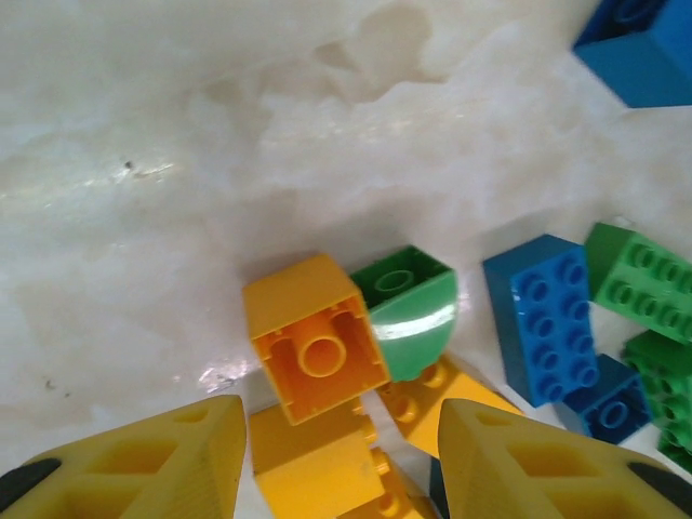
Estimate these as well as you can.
distance gripper fingertips→the blue lego @ 536,280?

roughly 9.7 centimetres

What's the straight-line gap from fingertip to the green brick @ 640,280?

roughly 14.6 centimetres

How far are you from the blue brick @ 609,411? Measure from the fingertips.

roughly 16.2 centimetres

